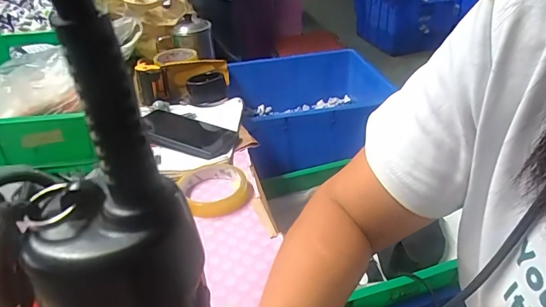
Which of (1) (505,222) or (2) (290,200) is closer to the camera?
(1) (505,222)

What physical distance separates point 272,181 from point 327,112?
273 millimetres

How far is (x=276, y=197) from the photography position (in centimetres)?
98.3

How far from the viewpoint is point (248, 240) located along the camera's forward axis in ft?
1.555

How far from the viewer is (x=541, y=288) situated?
0.739ft

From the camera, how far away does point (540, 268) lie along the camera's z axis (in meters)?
0.226

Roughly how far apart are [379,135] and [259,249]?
0.205m

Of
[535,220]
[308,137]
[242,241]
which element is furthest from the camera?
[308,137]

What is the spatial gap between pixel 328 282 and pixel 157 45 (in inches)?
31.83

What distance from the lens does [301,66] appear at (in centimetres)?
155.0

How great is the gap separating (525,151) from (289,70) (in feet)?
4.425

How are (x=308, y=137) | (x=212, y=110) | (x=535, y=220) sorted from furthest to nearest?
(x=308, y=137) > (x=212, y=110) > (x=535, y=220)

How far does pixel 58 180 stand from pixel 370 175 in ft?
1.518

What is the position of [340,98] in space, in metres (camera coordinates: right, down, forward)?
(0.264, -0.215, 1.624)

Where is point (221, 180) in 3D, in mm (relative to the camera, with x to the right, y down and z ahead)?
(-72, 37, 575)

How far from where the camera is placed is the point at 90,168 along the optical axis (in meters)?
0.600

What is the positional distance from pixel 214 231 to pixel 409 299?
446 millimetres

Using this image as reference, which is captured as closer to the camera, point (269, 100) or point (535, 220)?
point (535, 220)

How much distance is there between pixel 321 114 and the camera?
1.119 meters

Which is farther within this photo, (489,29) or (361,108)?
(361,108)

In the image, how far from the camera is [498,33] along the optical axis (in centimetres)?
23.1

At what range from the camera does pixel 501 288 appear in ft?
0.834

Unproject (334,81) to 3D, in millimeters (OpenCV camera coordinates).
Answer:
(240, -278, 1612)
